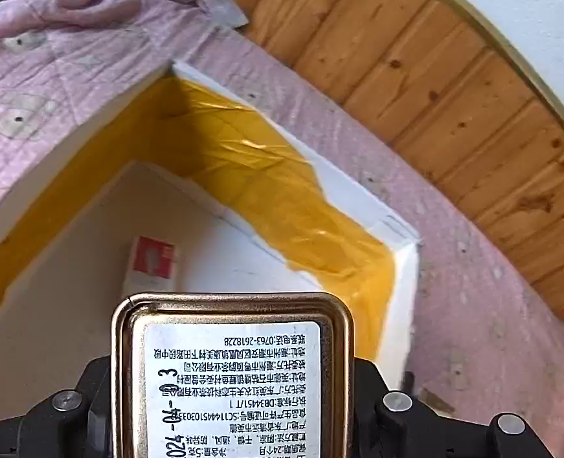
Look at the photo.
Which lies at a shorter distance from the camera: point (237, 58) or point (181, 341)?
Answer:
Point (181, 341).
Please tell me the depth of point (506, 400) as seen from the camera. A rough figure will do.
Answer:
448 millimeters.
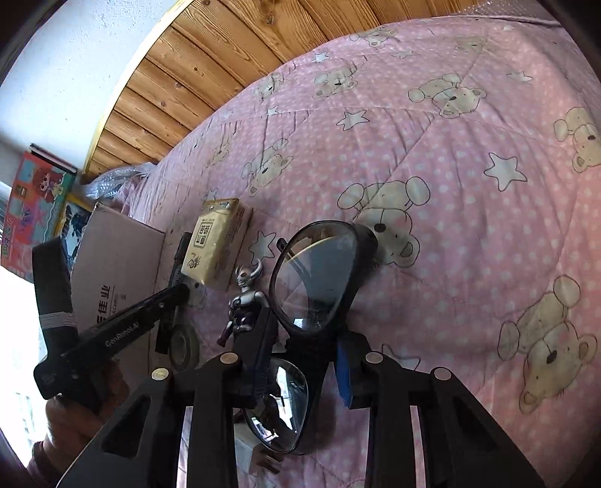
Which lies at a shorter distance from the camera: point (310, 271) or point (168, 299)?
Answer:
Point (310, 271).
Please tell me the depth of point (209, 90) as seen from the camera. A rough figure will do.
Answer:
347 millimeters.
